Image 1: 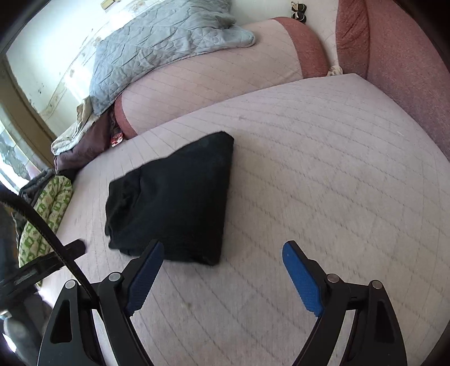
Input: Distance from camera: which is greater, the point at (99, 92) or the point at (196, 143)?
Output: the point at (99, 92)
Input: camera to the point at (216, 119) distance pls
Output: 14.7 in
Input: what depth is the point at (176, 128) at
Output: 17.0 in
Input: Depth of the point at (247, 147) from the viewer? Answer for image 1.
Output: 10.7 in
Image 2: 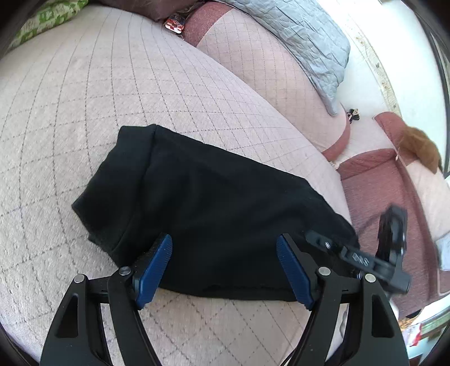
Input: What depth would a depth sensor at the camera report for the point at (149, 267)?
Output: 2.8 in
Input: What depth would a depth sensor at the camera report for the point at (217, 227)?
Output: 5.9 in
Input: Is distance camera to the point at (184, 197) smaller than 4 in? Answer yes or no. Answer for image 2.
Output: no
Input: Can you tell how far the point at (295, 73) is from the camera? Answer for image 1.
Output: 14.7 in
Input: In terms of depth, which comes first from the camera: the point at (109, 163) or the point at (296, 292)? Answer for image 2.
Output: the point at (296, 292)
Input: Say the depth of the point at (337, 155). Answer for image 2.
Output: 25.6 in
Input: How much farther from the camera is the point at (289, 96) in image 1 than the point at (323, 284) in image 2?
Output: 10.6 in
